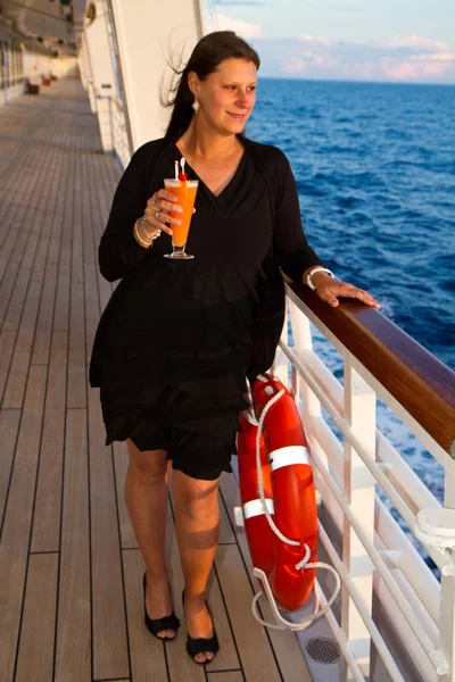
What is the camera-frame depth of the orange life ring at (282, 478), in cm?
122.4
